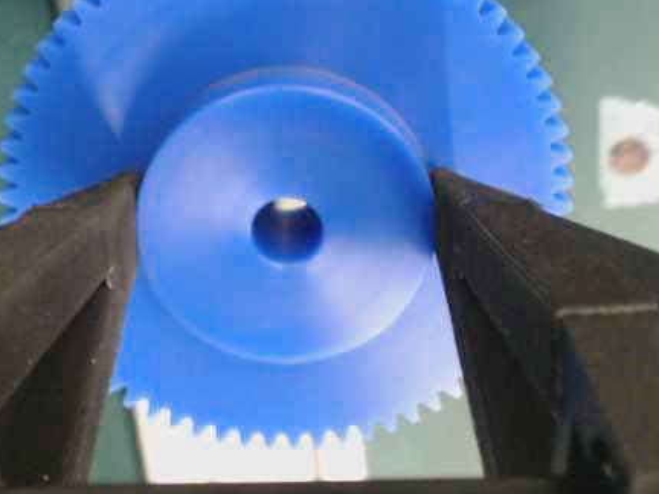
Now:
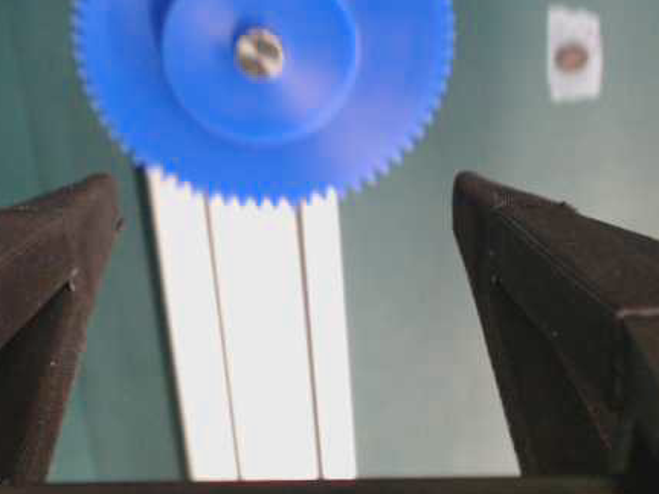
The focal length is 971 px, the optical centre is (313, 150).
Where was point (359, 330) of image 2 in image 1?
[375, 471]
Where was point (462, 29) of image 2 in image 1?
hidden
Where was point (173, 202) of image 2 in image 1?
hidden
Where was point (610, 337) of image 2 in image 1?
on the gripper
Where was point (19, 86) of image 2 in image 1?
out of view
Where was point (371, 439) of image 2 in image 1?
out of view
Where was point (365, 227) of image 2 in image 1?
hidden
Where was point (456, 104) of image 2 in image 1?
hidden
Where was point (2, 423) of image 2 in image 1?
on the gripper
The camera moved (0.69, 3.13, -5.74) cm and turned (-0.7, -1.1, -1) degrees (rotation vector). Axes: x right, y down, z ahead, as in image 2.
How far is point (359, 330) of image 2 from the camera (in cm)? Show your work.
Match in image 1: (375, 471)
Lens distortion: small
Without the rotation = (375, 471) rotated by (0.7, 1.1, 1) degrees = (388, 460)
Parallax in y = 460 − 330 = 130 px
Pixels from centre = 460 − 150 = 310 px
Depth = (focal length × move down − pixels from centre × move ahead) / parallax = (971 × 3.13 − 310 × (-5.74)) / 130 = (3039.23 − (-1779.4)) / 130 = 4818.63 / 130 = 37.1 cm
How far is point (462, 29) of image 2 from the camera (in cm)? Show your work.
Match in image 1: hidden, so can't triangulate
Depth by eye ≈ 32.8 cm
